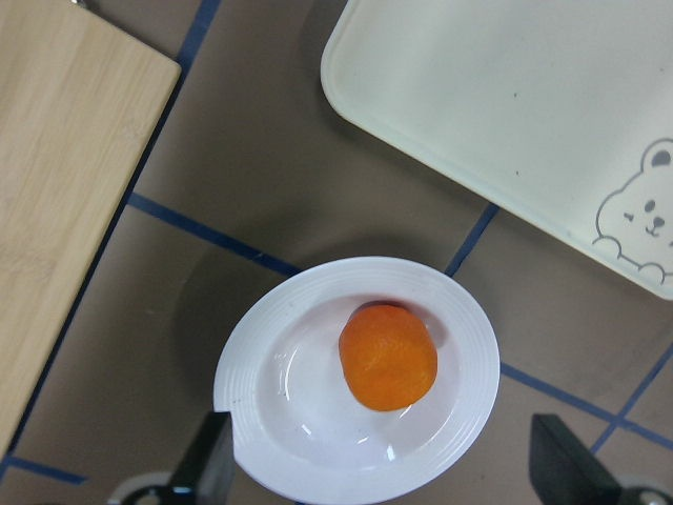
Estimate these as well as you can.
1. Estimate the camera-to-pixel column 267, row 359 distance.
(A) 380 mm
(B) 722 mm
A
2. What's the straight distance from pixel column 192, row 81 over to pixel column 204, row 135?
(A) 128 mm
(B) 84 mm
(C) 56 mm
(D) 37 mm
D
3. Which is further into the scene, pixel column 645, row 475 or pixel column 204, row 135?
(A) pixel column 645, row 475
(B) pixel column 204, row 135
A
